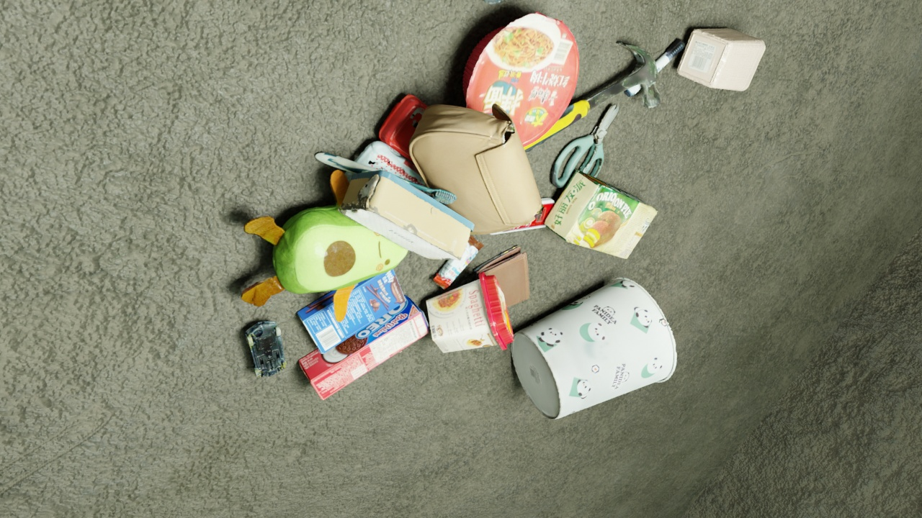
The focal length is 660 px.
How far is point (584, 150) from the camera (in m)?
1.113
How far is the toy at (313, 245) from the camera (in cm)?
89.8
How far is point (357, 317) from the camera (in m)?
1.009
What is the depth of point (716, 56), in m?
1.078
